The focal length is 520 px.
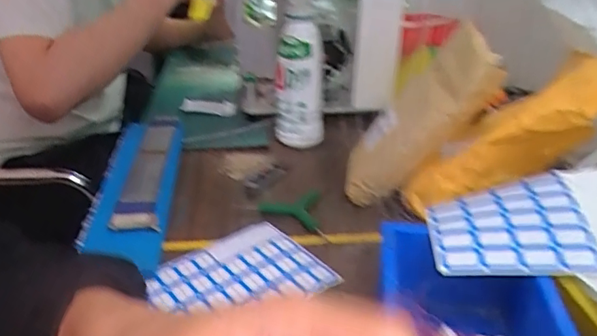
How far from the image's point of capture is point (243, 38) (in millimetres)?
914

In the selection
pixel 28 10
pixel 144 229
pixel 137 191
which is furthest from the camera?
pixel 28 10

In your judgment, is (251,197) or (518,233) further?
(251,197)

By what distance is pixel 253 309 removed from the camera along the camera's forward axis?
0.600ft

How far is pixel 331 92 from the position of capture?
2.988 ft

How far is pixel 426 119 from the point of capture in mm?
580

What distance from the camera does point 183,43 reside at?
1245mm

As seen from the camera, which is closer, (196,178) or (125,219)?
(125,219)

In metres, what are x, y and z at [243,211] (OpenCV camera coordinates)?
(-0.062, 0.049, 0.593)

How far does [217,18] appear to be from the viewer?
1095 millimetres

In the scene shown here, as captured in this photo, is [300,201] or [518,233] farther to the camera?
[300,201]

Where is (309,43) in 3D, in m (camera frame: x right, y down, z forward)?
(0.015, -0.164, 0.690)

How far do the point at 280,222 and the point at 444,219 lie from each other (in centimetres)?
20.0

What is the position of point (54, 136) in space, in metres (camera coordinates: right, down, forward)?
(-0.410, -0.052, 0.877)

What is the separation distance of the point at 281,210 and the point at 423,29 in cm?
60.4

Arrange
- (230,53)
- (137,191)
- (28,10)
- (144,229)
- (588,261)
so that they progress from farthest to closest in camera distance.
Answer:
(230,53) → (28,10) → (137,191) → (144,229) → (588,261)

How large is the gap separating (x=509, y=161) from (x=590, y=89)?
10.9 cm

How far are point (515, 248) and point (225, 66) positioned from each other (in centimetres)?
78.3

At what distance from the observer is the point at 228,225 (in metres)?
0.58

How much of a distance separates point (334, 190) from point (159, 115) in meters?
0.33

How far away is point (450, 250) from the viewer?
16.10 inches

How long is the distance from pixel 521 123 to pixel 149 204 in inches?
15.74

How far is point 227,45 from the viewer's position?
1.06m
